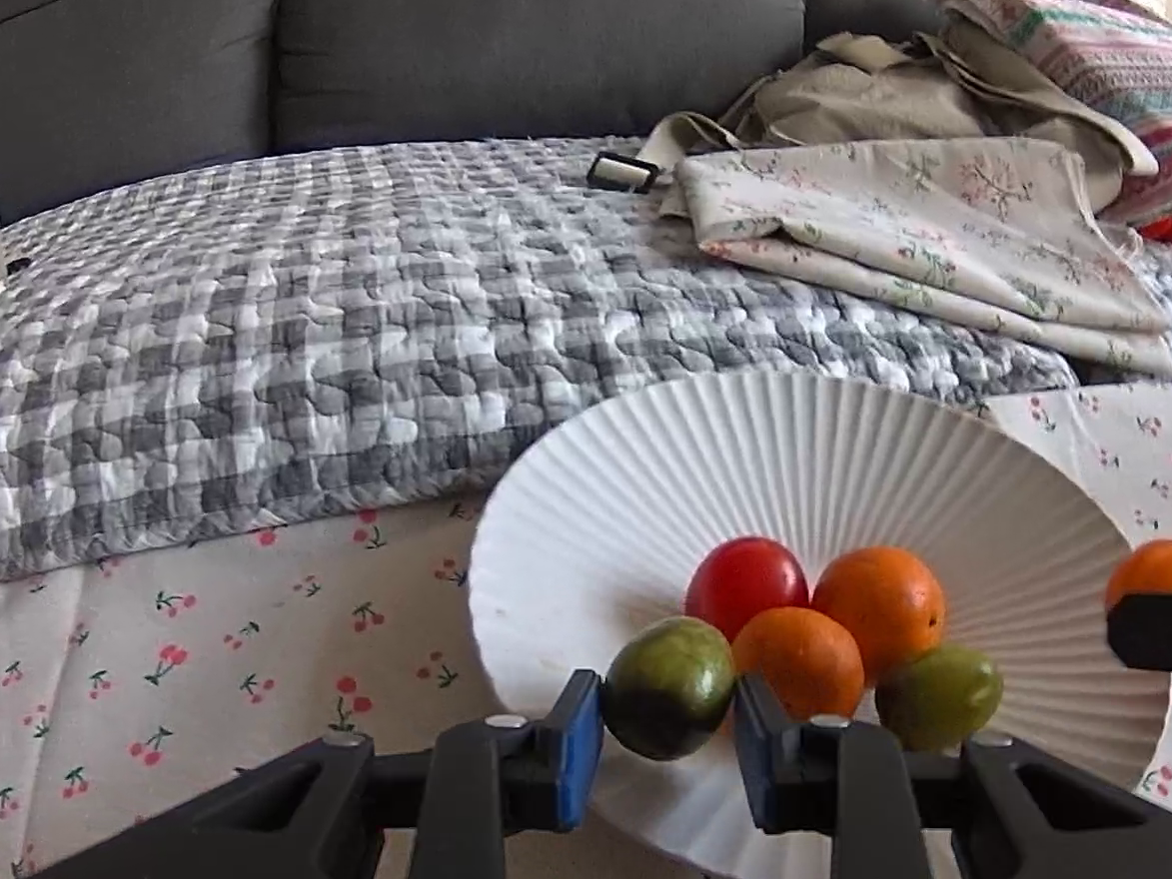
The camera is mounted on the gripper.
In this picture, the white ribbed bowl @ (879, 461) is positioned, with respect to the dark green fruit @ (669, 701), to the right.
the striped pillow @ (1159, 102) is the destination; in depth from the camera, the white ribbed bowl @ (879, 461) goes farther
The side of the image the dark green fruit @ (669, 701) must move toward to reach the striped pillow @ (1159, 102) is the right.
Carrying the striped pillow @ (1159, 102) to the red fruit @ (744, 573) means a horizontal move to the left in the frame.
